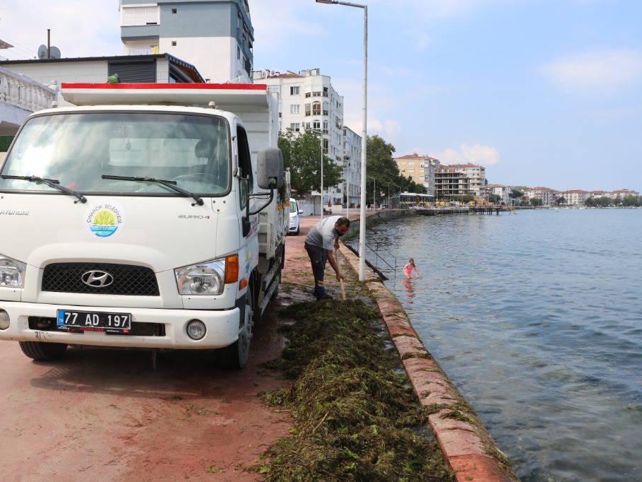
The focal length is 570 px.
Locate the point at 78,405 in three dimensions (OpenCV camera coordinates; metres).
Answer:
(-1.96, 1.33, 4.57)

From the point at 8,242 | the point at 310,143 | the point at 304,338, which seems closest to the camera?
the point at 8,242

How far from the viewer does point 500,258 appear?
26433 mm

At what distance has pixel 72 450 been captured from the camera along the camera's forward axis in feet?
12.4

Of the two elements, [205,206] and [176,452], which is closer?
[176,452]

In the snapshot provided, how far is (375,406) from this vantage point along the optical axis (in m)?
4.63

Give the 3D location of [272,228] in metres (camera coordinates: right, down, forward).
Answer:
(-0.62, -0.16, 7.33)

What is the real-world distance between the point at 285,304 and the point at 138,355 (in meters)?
3.99

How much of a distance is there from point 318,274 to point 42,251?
19.0 feet

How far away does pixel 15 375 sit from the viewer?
5281 mm

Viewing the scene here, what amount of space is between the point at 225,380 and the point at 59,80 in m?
20.2

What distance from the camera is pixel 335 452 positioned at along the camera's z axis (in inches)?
140

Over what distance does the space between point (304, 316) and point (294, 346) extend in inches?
66.0

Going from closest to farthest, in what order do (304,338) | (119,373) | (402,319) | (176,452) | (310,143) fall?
(176,452)
(119,373)
(304,338)
(402,319)
(310,143)

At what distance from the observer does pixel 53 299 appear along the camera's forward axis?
451 centimetres

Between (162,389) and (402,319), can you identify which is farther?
(402,319)

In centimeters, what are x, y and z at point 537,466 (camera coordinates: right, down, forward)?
(177, 184, 470)

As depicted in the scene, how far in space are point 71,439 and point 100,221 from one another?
1636 millimetres

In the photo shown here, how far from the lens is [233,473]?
3.56m

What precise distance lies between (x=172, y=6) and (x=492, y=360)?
142 feet

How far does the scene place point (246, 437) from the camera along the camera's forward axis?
415cm

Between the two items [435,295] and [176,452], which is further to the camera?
[435,295]

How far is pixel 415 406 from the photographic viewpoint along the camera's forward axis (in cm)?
502
